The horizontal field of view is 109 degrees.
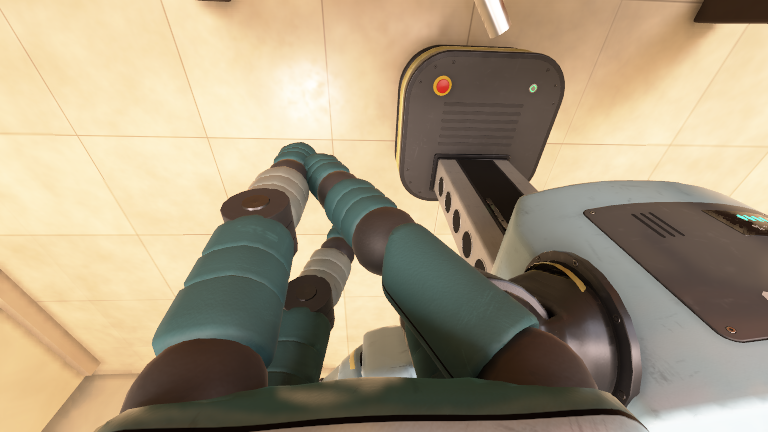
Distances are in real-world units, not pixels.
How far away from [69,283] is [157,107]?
117.4cm

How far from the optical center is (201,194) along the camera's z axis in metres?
1.138

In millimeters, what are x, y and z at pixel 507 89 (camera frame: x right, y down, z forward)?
(326, -334, 727)

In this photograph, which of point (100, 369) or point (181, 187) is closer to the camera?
point (181, 187)

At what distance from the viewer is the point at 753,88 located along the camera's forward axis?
99.4 cm

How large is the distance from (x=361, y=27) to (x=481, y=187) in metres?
0.612

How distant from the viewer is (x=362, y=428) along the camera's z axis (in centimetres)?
3.0

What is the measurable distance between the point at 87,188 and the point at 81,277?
59.4 cm

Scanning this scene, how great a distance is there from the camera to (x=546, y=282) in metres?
0.212

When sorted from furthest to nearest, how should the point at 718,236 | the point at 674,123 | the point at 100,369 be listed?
the point at 100,369
the point at 674,123
the point at 718,236

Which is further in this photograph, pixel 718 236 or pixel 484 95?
pixel 484 95

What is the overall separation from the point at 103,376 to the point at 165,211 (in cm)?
165.1

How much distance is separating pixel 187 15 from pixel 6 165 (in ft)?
3.143

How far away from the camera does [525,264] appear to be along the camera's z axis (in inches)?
10.51

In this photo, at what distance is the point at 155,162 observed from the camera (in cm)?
105.1

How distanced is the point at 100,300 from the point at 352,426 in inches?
84.09

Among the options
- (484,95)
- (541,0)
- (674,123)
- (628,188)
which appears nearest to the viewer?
(628,188)

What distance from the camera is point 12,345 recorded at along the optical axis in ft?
4.594

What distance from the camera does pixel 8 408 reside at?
1.385 m

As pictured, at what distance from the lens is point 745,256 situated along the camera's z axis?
21.1 centimetres

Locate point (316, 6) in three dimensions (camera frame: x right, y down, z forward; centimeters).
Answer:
(-19.7, -61.2, 80.4)

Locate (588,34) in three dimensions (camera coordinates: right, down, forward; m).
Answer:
(0.650, -0.577, 0.875)
